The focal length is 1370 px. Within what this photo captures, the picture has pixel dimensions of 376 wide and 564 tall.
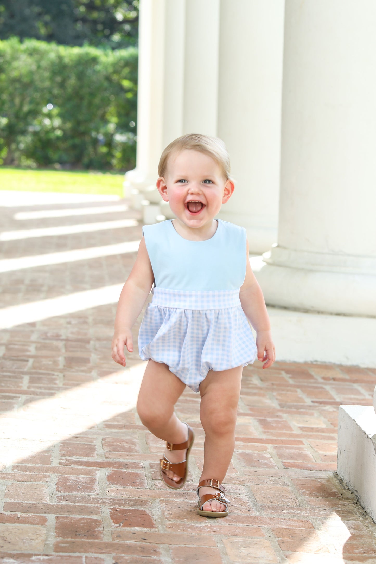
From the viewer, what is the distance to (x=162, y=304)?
5.03 meters

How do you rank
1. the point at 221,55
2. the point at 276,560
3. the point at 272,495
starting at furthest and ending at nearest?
1. the point at 221,55
2. the point at 272,495
3. the point at 276,560

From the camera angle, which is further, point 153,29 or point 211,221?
point 153,29

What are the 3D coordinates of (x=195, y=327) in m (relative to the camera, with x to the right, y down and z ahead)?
(0.03, 0.17, 4.99)

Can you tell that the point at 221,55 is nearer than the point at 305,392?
No

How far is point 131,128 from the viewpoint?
5060cm

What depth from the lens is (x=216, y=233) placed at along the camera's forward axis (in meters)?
5.16

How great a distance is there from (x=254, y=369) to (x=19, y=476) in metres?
3.79

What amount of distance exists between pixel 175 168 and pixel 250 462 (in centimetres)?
169

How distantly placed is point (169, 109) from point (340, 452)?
16.6 m

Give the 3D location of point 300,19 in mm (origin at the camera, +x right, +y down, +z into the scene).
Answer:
(737, -1727, 9015)

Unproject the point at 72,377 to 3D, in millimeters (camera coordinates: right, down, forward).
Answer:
(-689, 574, 8217)

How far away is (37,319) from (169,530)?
20.9 feet

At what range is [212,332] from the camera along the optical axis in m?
4.98

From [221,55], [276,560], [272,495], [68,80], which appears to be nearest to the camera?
[276,560]

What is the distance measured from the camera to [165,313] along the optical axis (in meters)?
5.04

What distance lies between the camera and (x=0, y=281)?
13882mm

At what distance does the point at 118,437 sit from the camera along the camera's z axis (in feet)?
21.2

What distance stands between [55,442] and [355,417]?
1.41 metres

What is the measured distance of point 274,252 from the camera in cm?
986

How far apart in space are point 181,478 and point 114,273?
32.9ft

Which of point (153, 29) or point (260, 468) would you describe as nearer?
point (260, 468)

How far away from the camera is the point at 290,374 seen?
8812 millimetres
